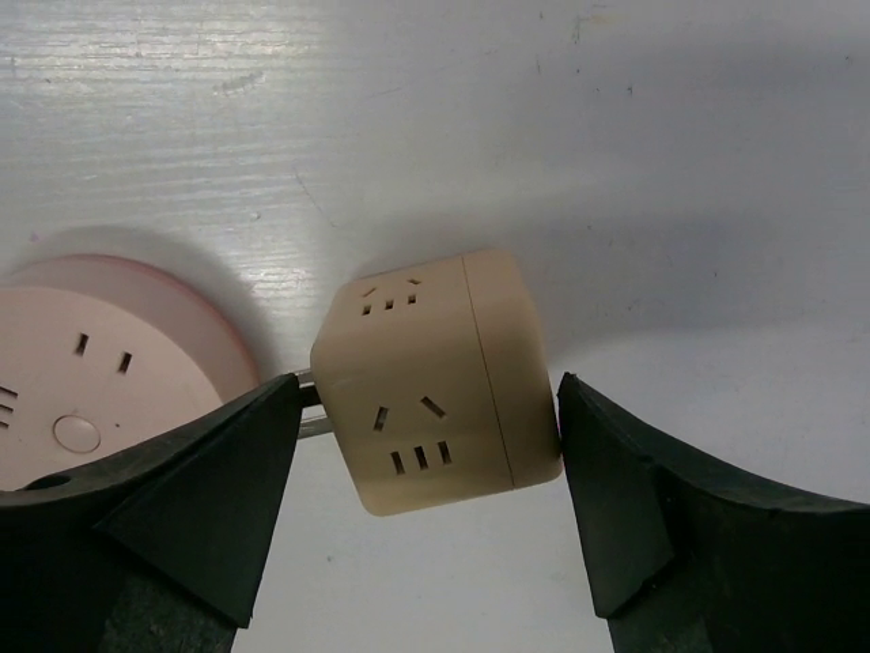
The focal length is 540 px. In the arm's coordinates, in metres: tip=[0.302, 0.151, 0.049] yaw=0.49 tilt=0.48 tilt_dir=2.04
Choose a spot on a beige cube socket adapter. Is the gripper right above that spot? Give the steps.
Beige cube socket adapter: at (430, 363)
Spot straight below the gripper: (426, 390)
Gap right in the picture ≈ 0.002 m
Gap up in the picture ≈ 0.017 m
Picture right, in the arm's axes = (cos(yaw), sin(yaw)) = (cos(0.49), sin(0.49)) = (0.882, 0.471)
Picture up, in the arm's axes = (-sin(yaw), cos(yaw)) = (-0.471, 0.882)
Move = gap right · picture right + gap up · picture up = 0.002 · (0.882, 0.471) + 0.017 · (-0.471, 0.882) = (-0.006, 0.016) m
Goal = tip + move = (0.302, 0.151) + (-0.006, 0.016) = (0.296, 0.167) m
Length of the move = √((-0.006)² + 0.016²) = 0.017 m
Lined up (within 0.02 m)? 0.017 < 0.02, so yes
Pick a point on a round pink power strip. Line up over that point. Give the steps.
Round pink power strip: at (116, 354)
Spot straight below the gripper: (426, 390)
Gap right in the picture ≈ -0.092 m
Gap up in the picture ≈ 0.006 m
Picture right, in the arm's axes = (cos(yaw), sin(yaw)) = (cos(0.49), sin(0.49)) = (0.882, 0.471)
Picture up, in the arm's axes = (-sin(yaw), cos(yaw)) = (-0.471, 0.882)
Move = gap right · picture right + gap up · picture up = -0.092 · (0.882, 0.471) + 0.006 · (-0.471, 0.882) = (-0.084, -0.038) m
Goal = tip + move = (0.302, 0.151) + (-0.084, -0.038) = (0.218, 0.113) m
Length of the move = √((-0.084)² + (-0.038)²) = 0.092 m
Lined up already (within 0.02 m)? 0.092 ≥ 0.02, so no
